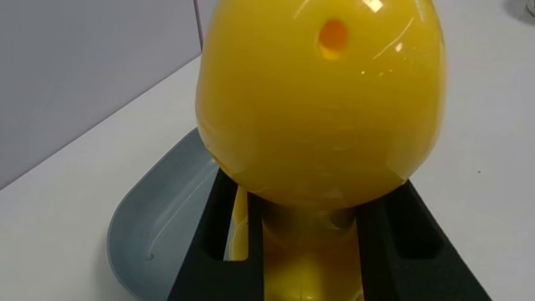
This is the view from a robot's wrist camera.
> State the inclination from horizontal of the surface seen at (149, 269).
Approx. 39°
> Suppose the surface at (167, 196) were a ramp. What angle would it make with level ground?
Approx. 42°
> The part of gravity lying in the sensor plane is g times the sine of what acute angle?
Approx. 44°
